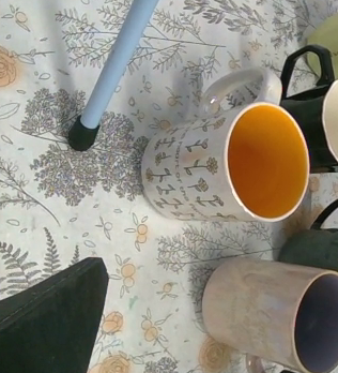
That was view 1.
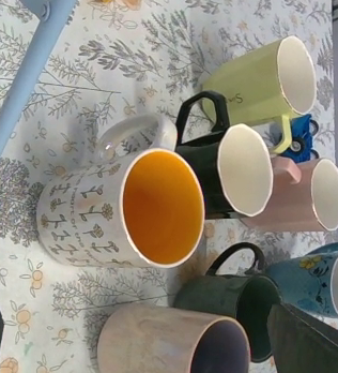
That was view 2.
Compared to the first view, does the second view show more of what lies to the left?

No

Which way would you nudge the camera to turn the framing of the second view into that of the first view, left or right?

Left

